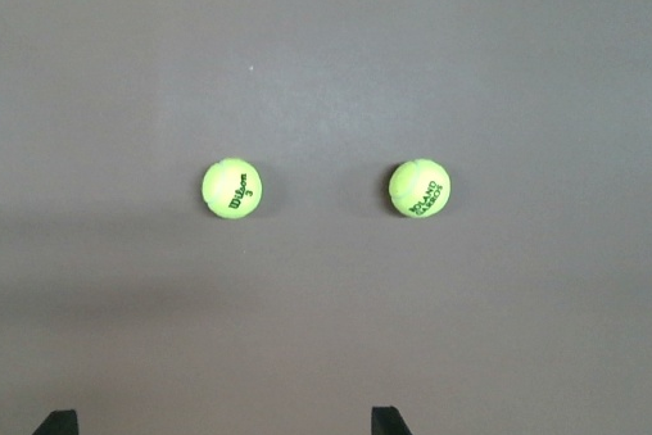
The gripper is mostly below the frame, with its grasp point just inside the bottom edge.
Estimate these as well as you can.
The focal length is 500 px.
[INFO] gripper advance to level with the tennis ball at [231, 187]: 15 inches.
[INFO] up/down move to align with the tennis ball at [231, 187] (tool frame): 3 inches up.
